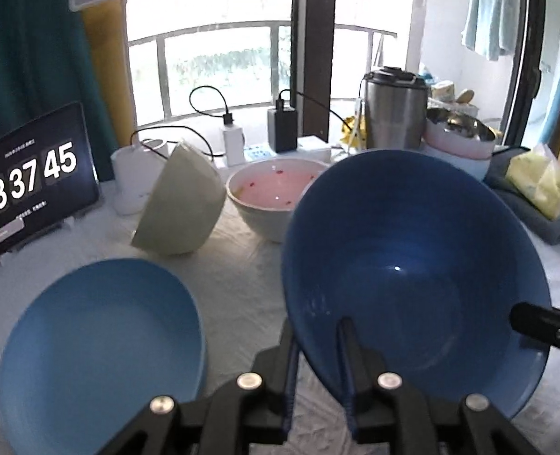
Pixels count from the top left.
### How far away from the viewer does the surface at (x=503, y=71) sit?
approximately 146.4 cm

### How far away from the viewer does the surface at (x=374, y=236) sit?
approximately 18.6 cm

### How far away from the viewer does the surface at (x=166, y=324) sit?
approximately 19.6 cm

